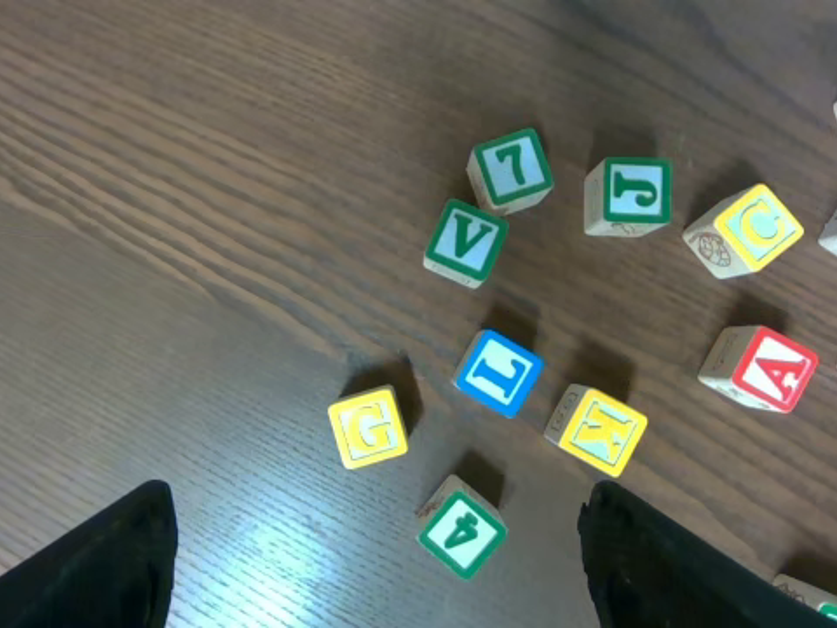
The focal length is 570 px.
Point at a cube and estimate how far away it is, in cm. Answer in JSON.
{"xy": [747, 229], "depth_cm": 25.0}
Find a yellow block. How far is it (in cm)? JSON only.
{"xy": [367, 426], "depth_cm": 25.5}
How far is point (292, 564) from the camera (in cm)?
28.4
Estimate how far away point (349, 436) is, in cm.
25.5
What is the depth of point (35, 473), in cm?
29.4
